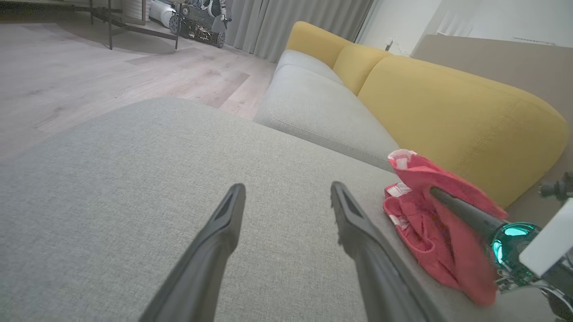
From the camera's point of view, is point (84, 290) or the garment at (418, 177) farther away?
[A] point (84, 290) [B] the garment at (418, 177)
B
From the camera's point of view, is the yellow backrest at (447, 107) or point (69, 53) farther away?
[A] point (69, 53) [B] the yellow backrest at (447, 107)
A
From the camera's point of view, is point (91, 125) or point (383, 94) farther away?
[A] point (91, 125) [B] point (383, 94)
B
